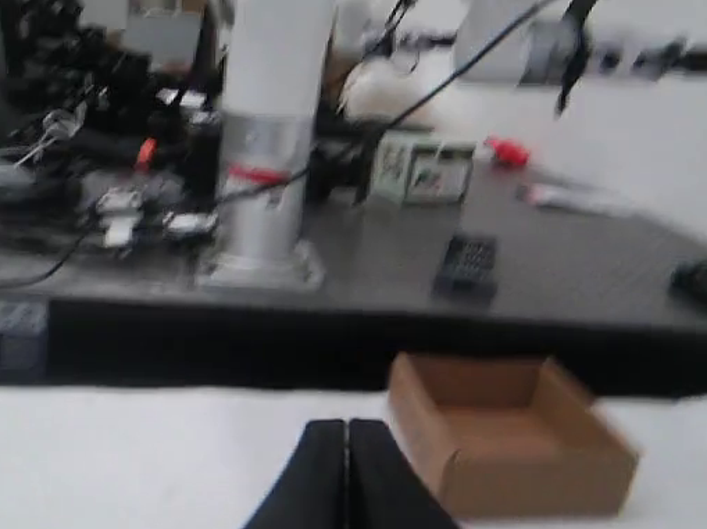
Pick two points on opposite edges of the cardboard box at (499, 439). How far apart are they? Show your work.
True size ~ 16.9 cm
Opposite edges: (403, 435), (628, 445)
Size in the image = sqrt((628 - 403)**2 + (445 - 435)**2) = 225 px
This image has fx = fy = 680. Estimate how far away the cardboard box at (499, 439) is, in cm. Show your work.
Depth = focal length * true size / size in the image = 680 * 16.9 / 225 = 51.1 cm
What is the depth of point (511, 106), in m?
1.831
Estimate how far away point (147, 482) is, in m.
0.461
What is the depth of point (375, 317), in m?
0.673
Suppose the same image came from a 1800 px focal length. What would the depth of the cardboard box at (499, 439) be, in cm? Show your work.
Depth = focal length * true size / size in the image = 1800 * 16.9 / 225 = 135.2 cm
